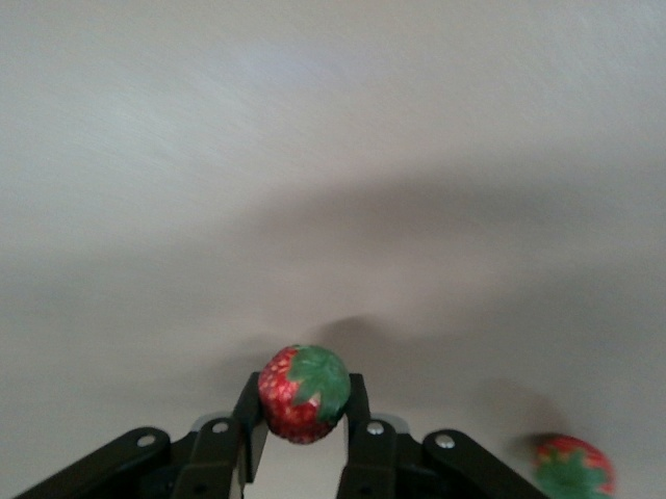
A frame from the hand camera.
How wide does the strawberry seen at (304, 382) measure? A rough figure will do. Around 0.03 m, I'd say.
